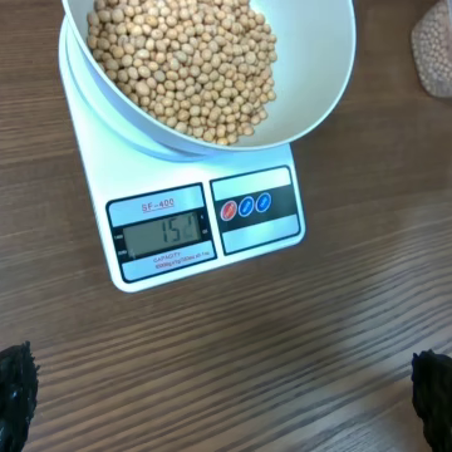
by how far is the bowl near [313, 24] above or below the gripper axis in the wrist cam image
74 millimetres up.

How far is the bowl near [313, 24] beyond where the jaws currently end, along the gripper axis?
Roughly 230 millimetres.

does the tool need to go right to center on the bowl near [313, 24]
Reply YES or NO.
YES.

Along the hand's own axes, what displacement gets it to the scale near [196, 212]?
27 millimetres to the left, then 45 millimetres down, then 190 millimetres forward.

